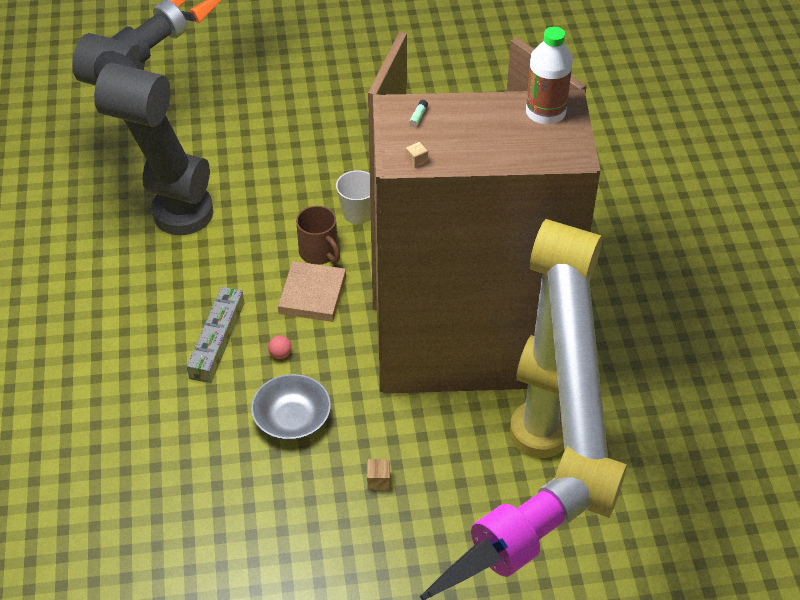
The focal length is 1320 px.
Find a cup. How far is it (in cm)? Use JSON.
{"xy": [355, 196], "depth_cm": 264.5}
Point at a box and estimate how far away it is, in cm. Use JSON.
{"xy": [215, 335], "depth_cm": 239.1}
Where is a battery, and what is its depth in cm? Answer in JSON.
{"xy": [418, 113], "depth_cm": 201.8}
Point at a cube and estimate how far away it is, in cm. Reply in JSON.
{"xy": [416, 154], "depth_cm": 194.5}
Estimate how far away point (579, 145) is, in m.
1.993
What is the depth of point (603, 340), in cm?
243.4
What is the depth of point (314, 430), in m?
2.263
